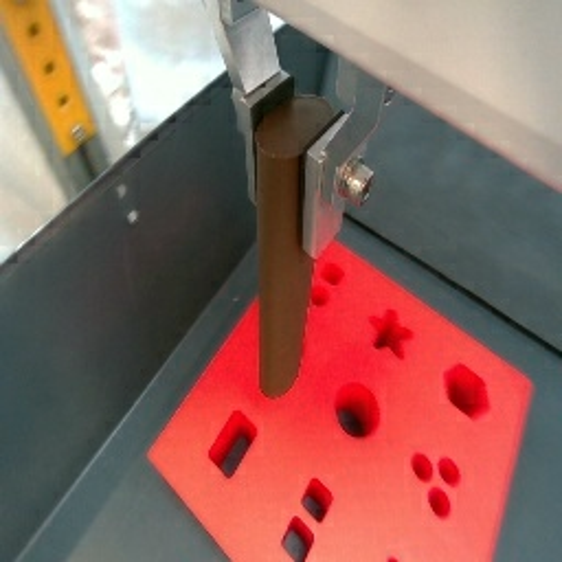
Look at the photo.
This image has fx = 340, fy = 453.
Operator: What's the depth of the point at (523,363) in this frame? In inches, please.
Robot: 13.8 inches
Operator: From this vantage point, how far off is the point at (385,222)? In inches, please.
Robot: 16.5 inches
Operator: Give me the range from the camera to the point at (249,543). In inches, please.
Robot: 9.2 inches
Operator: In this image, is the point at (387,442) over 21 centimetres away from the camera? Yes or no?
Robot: yes
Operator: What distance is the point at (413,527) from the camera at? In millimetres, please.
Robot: 239 millimetres
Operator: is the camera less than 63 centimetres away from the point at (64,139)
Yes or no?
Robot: yes
